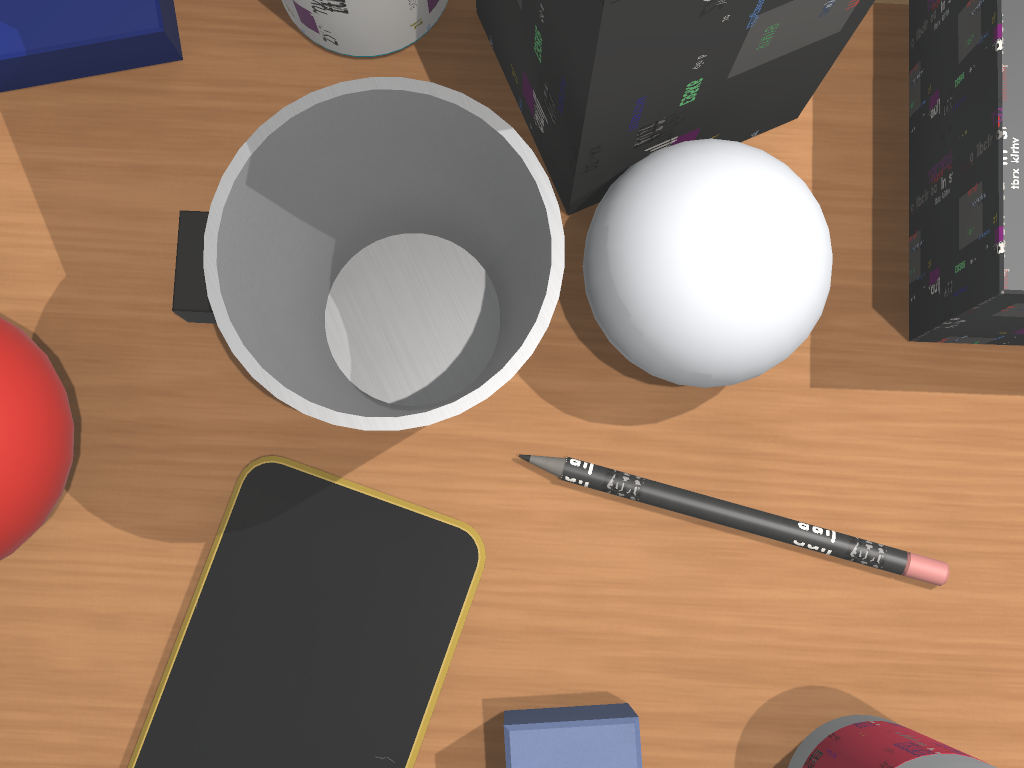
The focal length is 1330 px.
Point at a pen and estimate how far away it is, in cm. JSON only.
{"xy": [744, 518], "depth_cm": 37.9}
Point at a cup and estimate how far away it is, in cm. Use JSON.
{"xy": [384, 253], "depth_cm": 39.1}
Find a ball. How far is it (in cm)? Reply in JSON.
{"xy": [707, 263], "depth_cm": 32.8}
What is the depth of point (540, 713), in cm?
36.5
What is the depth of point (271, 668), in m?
0.372
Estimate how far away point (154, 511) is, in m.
0.386
